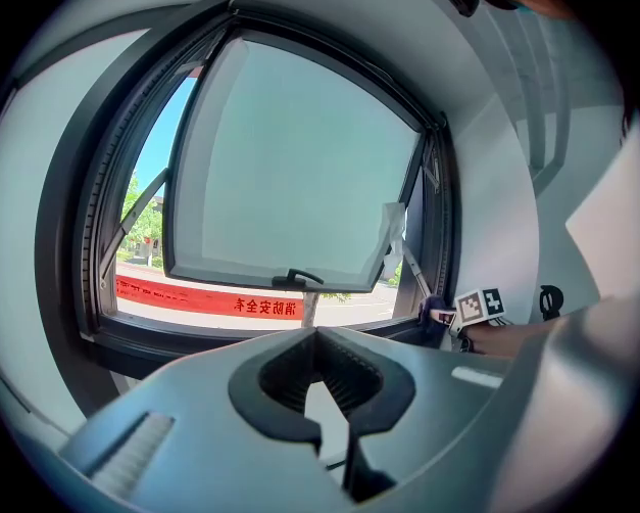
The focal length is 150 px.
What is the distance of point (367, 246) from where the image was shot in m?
0.629

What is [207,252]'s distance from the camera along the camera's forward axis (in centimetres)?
40.8

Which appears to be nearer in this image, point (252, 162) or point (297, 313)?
point (252, 162)

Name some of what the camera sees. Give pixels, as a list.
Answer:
- red banner (209, 297)

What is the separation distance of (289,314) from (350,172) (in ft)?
12.863

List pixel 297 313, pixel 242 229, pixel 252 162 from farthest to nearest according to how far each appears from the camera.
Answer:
pixel 297 313
pixel 242 229
pixel 252 162

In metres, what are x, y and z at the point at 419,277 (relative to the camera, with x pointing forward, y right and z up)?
(0.513, 0.367, -0.079)

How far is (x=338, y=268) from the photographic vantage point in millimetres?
612

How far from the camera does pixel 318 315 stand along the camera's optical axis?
4177 millimetres

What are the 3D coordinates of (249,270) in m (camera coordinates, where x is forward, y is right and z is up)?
(0.478, -0.231, -0.046)

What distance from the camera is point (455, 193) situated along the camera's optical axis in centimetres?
42.4

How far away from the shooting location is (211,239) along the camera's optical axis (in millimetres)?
399

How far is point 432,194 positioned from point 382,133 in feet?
0.994

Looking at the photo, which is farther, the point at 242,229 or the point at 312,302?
the point at 312,302

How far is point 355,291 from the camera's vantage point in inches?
26.22

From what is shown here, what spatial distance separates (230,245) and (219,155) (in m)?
0.259

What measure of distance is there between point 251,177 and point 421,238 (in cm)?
63.9

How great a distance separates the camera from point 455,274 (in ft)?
1.361
